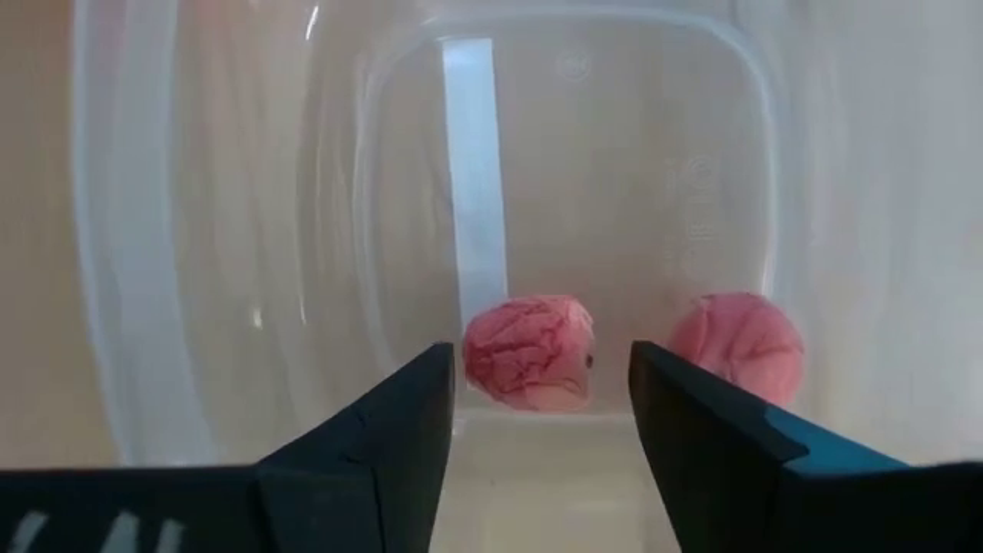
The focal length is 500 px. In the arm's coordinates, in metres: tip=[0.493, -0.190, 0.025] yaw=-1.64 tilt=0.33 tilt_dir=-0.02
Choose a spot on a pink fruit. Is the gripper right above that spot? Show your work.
Pink fruit: at (530, 337)
Going straight down, the gripper lands at: (550, 363)
Offset right in the image ≈ -0.004 m
Offset up in the image ≈ 0.006 m
Image right, in the arm's axes = (cos(yaw), sin(yaw)) = (cos(-1.64), sin(-1.64)) = (-0.069, -0.998)
Image up, in the arm's axes = (-sin(yaw), cos(yaw)) = (0.998, -0.069)
Move = offset right · image right + offset up · image up = -0.004 · (-0.069, -0.998) + 0.006 · (0.998, -0.069) = (0.006, 0.004) m
Goal = tip + move = (0.493, -0.190) + (0.006, 0.004) = (0.499, -0.186) m
Distance to move = √(0.006² + 0.004²) = 0.007 m
Lined up (within 0.02 m)? 0.007 < 0.02, so yes
